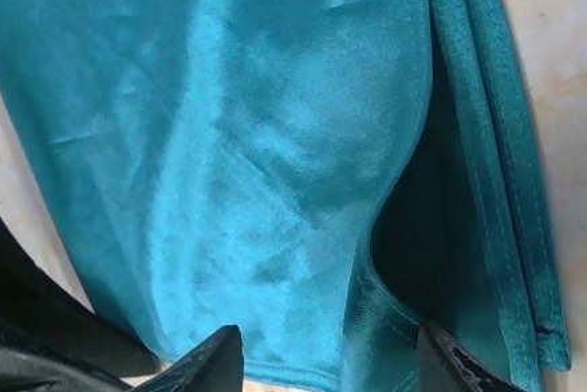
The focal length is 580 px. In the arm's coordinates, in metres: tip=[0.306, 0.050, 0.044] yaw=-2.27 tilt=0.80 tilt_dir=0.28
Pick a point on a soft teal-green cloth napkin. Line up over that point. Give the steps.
Soft teal-green cloth napkin: at (259, 78)
Spot straight below the gripper: (377, 305)
Offset right in the picture ≈ -0.051 m
Offset up in the picture ≈ 0.055 m
Picture right, in the arm's axes = (cos(yaw), sin(yaw)) = (cos(-2.27), sin(-2.27)) = (-0.644, -0.765)
Picture up, in the arm's axes = (-sin(yaw), cos(yaw)) = (0.765, -0.644)
Move = offset right · picture right + offset up · picture up = -0.051 · (-0.644, -0.765) + 0.055 · (0.765, -0.644) = (0.075, 0.004) m
New position = tip + move = (0.306, 0.050) + (0.075, 0.004) = (0.381, 0.054) m
Length of the move = √(0.075² + 0.004²) = 0.075 m
Already lined up (within 0.02 m)? 0.075 ≥ 0.02, so no
